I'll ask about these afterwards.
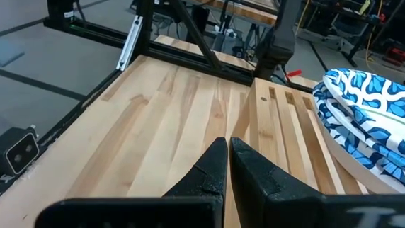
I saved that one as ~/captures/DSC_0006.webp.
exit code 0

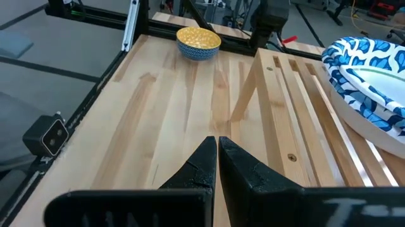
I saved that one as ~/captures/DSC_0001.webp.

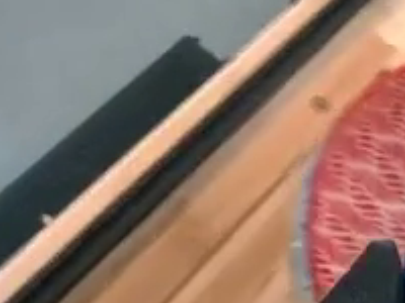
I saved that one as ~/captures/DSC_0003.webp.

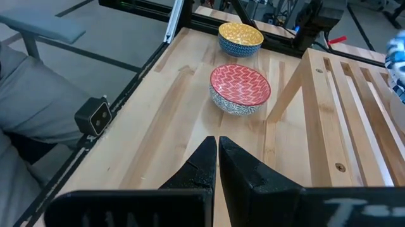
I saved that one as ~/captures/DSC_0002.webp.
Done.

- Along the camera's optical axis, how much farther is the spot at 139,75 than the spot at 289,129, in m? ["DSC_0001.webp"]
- Just about 0.28 metres.
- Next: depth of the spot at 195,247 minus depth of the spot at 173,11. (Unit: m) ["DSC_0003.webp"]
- Close to -1.02 metres.
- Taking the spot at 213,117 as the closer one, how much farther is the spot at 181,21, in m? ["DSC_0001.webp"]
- Just about 0.30 metres.
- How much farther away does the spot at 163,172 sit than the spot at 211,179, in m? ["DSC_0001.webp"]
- The spot at 163,172 is farther by 0.26 metres.
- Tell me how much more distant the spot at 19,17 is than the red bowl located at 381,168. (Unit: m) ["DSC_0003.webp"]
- Roughly 1.27 metres.
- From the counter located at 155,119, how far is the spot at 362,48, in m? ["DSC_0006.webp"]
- approx 5.74 metres
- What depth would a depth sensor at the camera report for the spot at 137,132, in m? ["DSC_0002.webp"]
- It's about 0.36 metres away.
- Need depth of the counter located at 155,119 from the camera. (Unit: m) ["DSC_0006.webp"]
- Roughly 0.47 metres.
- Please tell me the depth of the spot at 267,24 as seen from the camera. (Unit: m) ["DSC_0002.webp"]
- Approximately 0.73 metres.
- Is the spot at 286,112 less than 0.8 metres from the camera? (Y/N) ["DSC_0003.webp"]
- Y
